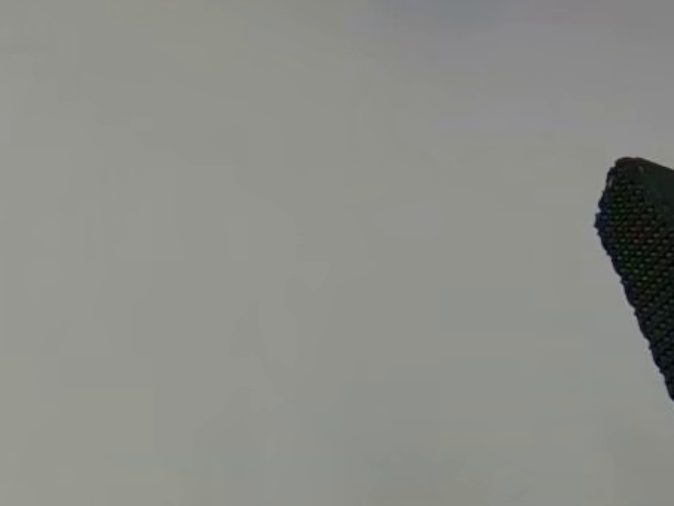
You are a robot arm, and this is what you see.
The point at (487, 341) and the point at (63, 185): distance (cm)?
Around 16.1 cm.

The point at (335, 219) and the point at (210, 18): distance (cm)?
Around 16.3 cm.

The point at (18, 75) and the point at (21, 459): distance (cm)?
Around 21.4 cm.

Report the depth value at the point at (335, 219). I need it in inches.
It's roughly 13.7 in from the lens.

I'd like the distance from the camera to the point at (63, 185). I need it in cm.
The depth is 35.0 cm.

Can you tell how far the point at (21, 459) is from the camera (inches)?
Estimated at 10.0 in.

